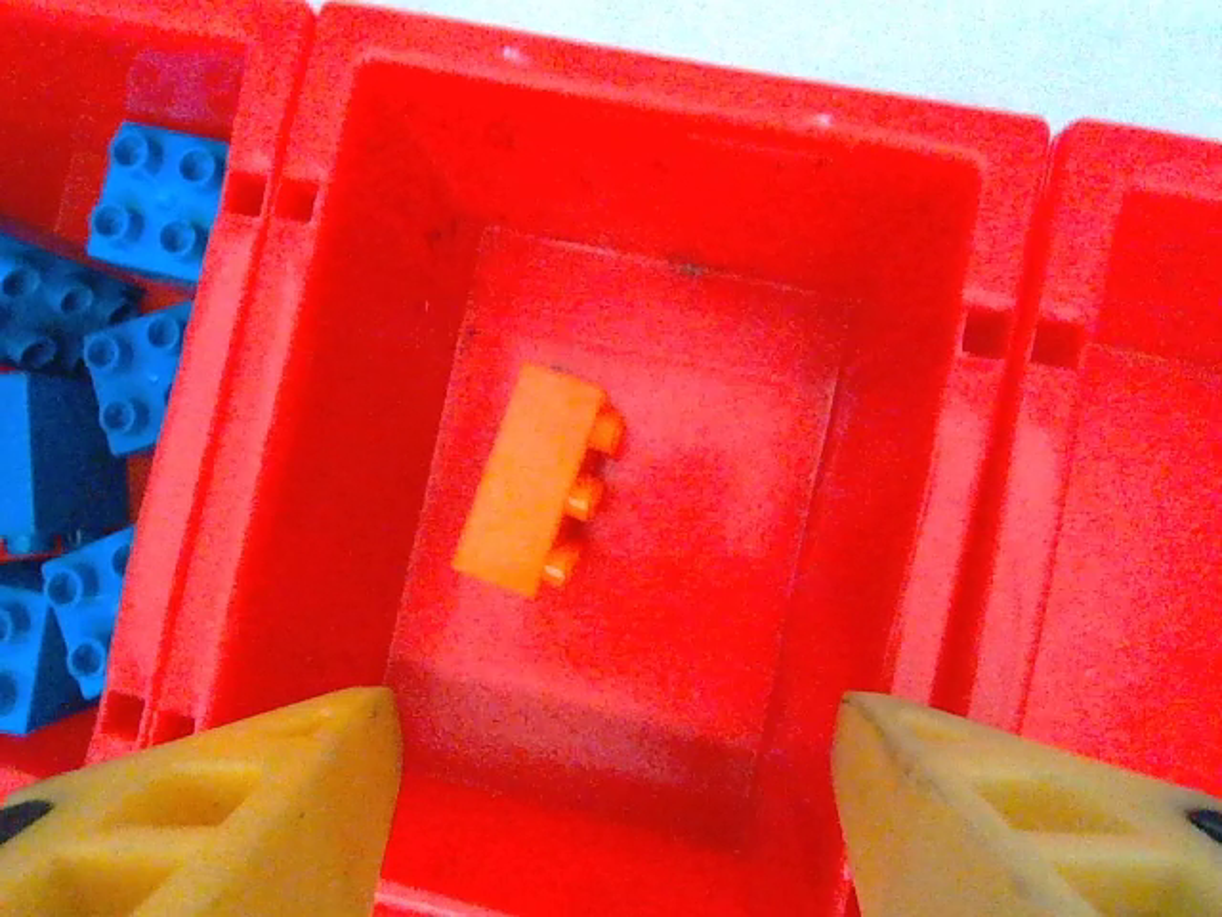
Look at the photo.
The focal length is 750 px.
### If the aim is to nudge the long orange studded lego near (537, 482) so it ends up nearer the blue brick near (155, 214), should the gripper contact the long orange studded lego near (537, 482) on its left or right side from the camera's perspective?
Right.

### In image coordinates where x increases rightward, what sign, positive or negative, does the horizontal displacement from the blue brick near (155, 214) to the long orange studded lego near (537, 482) have?
Positive.

